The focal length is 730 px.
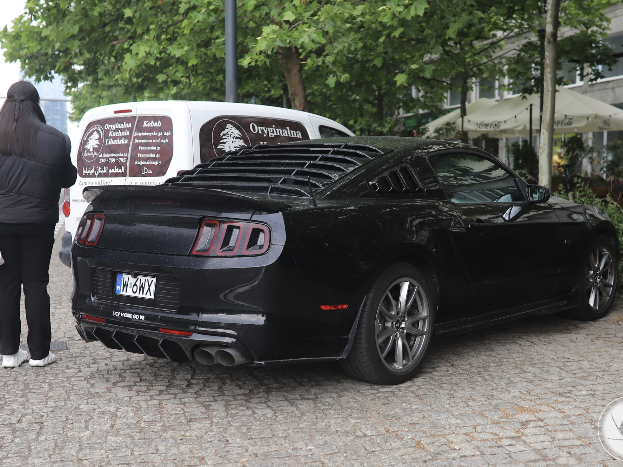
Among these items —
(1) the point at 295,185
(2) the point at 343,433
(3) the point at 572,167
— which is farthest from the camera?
(3) the point at 572,167

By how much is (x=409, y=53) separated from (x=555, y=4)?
11.5ft

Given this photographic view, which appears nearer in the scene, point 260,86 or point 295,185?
point 295,185

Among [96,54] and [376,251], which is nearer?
[376,251]

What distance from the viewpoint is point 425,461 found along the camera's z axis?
3230 mm

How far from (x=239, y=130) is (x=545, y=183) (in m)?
3.86

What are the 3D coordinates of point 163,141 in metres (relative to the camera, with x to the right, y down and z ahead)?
(-1.41, -0.88, 6.96)

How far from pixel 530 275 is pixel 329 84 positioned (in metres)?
6.76

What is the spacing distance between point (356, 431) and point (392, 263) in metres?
1.09

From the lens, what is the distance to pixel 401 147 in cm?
486

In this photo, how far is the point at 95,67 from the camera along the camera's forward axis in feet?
50.7

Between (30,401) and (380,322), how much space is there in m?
2.06

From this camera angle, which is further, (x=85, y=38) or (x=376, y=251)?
(x=85, y=38)

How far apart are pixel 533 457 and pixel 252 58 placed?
28.2 ft

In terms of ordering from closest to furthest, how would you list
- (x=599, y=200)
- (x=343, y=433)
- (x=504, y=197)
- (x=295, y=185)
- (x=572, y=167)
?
1. (x=343, y=433)
2. (x=295, y=185)
3. (x=504, y=197)
4. (x=599, y=200)
5. (x=572, y=167)

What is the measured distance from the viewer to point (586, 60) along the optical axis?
1228 centimetres

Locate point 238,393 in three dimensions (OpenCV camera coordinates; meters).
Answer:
(-0.43, 0.94, 4.28)

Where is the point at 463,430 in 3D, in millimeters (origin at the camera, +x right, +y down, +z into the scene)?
(760, 980, 3628)

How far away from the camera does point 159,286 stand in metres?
3.96

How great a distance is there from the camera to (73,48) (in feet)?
46.1

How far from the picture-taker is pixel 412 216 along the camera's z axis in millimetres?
4444

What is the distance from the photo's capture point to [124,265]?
409 centimetres

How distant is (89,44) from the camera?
14.2 m
